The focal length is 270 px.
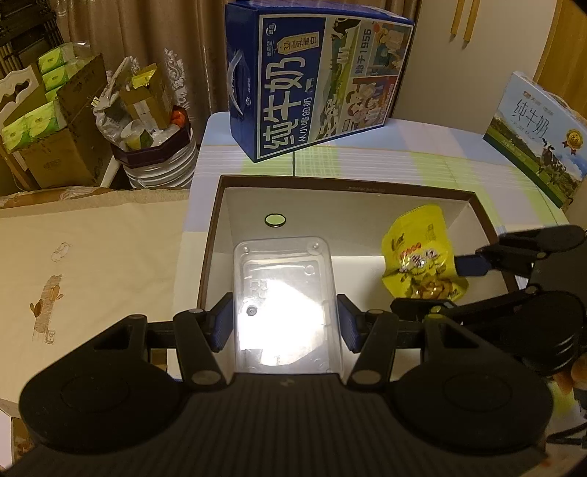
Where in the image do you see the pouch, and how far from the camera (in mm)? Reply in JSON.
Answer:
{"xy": [418, 261], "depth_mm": 196}

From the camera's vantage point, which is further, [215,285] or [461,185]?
[461,185]

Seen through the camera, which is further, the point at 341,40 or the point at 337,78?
the point at 337,78

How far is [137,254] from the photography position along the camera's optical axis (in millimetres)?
593

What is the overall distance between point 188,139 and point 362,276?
0.82 m

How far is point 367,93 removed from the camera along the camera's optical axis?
389 millimetres

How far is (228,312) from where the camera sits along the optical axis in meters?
0.12

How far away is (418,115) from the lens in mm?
1084

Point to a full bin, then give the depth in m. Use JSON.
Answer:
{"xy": [154, 147], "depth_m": 0.770}

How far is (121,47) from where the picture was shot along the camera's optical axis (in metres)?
0.95

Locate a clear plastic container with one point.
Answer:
(284, 294)

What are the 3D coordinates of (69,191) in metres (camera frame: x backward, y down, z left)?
(-0.710, -0.140, 0.747)

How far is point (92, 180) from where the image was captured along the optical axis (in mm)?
751

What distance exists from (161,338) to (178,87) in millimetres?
1509

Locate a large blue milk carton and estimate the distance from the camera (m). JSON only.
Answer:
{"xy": [311, 73], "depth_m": 0.310}

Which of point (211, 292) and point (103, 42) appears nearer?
point (211, 292)

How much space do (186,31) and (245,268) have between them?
1383 millimetres

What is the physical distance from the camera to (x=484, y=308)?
0.12 m

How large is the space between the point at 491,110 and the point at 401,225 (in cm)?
76.2

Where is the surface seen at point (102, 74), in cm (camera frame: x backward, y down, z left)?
(-73.8, -61.0, 71.4)

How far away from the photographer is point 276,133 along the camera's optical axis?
366 millimetres
